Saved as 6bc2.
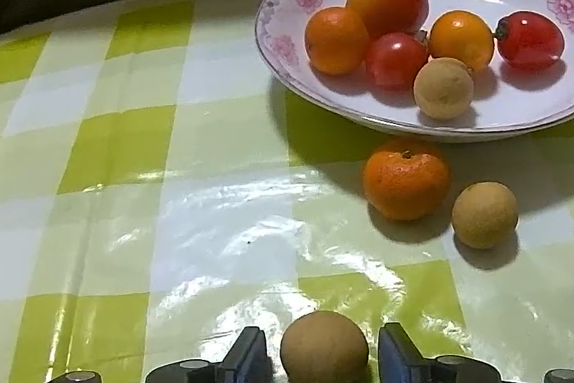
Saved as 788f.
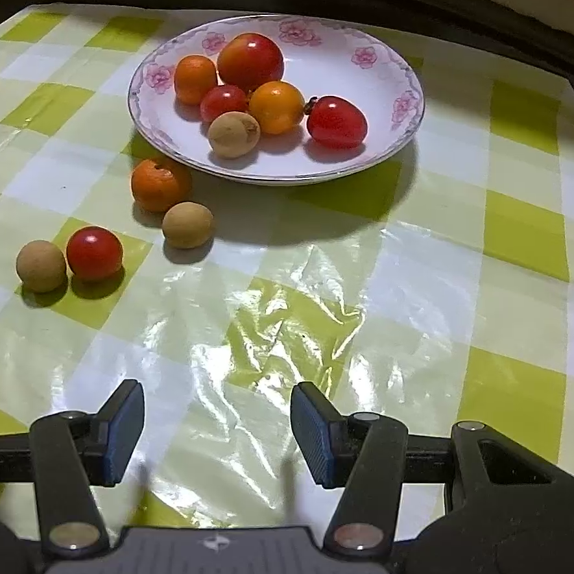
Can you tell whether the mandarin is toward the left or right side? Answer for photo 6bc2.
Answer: right
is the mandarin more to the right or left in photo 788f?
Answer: left
